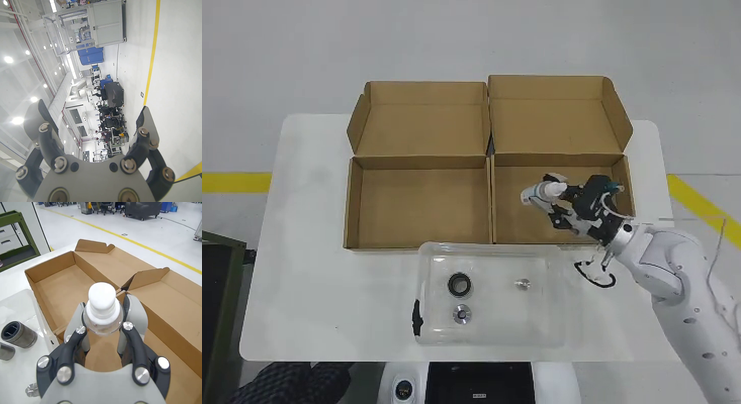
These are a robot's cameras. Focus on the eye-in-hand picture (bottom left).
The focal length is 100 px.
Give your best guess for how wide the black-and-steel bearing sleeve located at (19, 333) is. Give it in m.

about 0.055 m

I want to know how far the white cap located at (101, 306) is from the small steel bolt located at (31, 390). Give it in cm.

about 25.7 cm

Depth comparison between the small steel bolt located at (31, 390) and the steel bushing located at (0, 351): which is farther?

the steel bushing

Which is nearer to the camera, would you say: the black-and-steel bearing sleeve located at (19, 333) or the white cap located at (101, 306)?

the white cap

